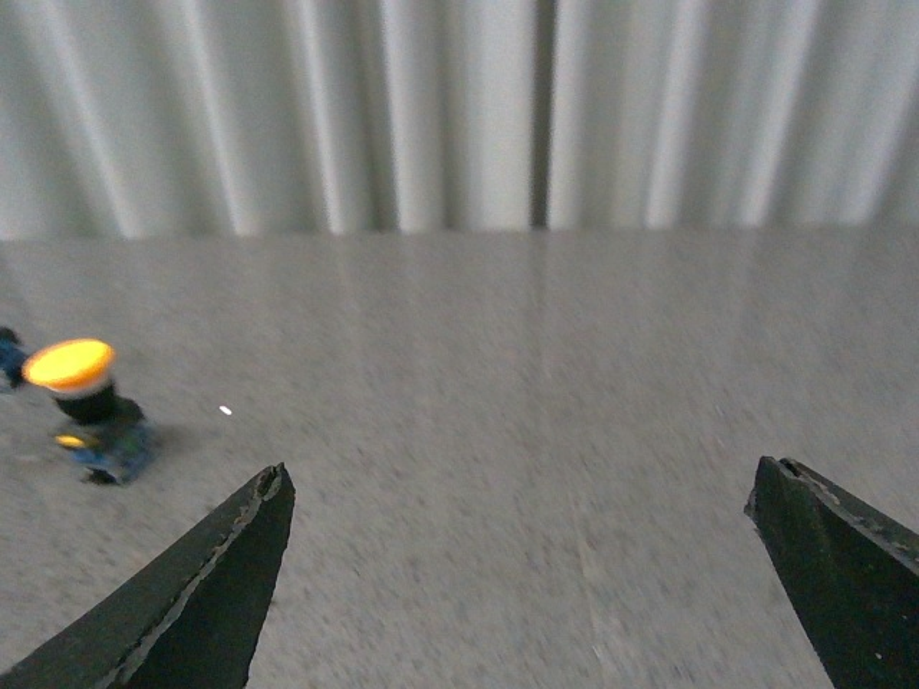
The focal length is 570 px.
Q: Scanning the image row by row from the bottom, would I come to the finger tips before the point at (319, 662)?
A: No.
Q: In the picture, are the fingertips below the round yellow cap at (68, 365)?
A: Yes.
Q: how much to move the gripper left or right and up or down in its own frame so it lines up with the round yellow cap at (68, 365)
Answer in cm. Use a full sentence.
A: The in-plane displacement from the gripper axis to the round yellow cap at (68, 365) amounts to 20.9 cm left and 8.2 cm down.
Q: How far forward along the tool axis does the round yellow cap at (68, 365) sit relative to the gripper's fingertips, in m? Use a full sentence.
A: Along where the gripper points, the separation between its tips and the round yellow cap at (68, 365) is 0.171 m.
